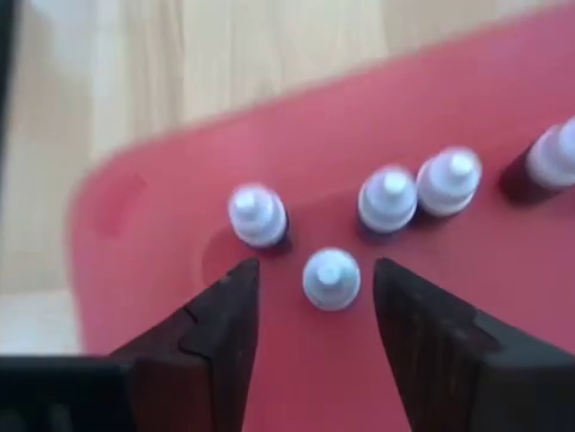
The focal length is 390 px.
To drag the red tray at pixel 556,264 toward the middle of the image, which side of it do you hold, right or left?
1: right
2: left
2

If the small bottle at pixel 558,162 were moved to the opposite side of the gripper, would it then be to the right of the gripper from the camera's view?
1: no
2: yes
1

